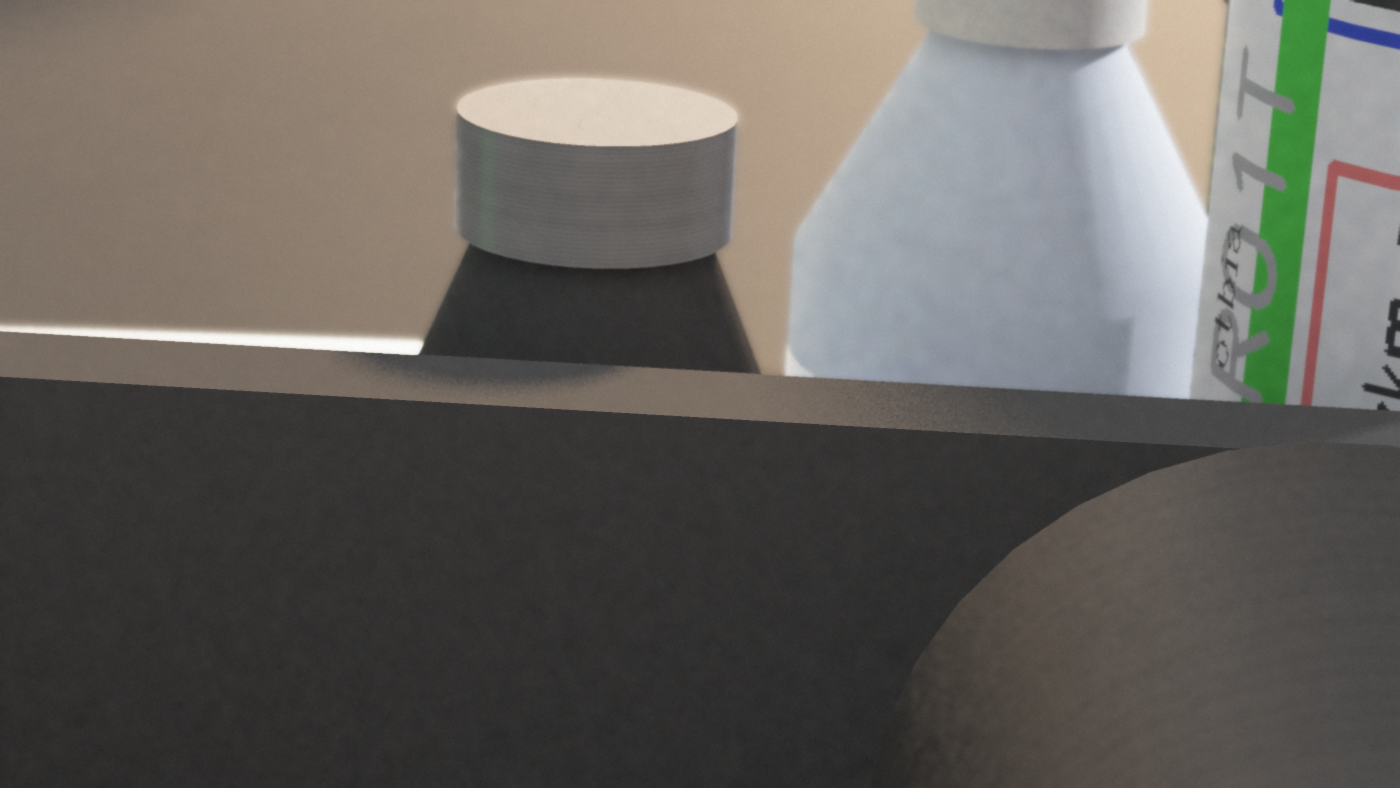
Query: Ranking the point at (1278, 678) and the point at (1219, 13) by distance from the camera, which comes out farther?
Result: The point at (1219, 13).
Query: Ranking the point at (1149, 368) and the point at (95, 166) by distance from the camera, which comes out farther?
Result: The point at (95, 166).
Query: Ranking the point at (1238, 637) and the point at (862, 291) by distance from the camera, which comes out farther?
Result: The point at (862, 291).
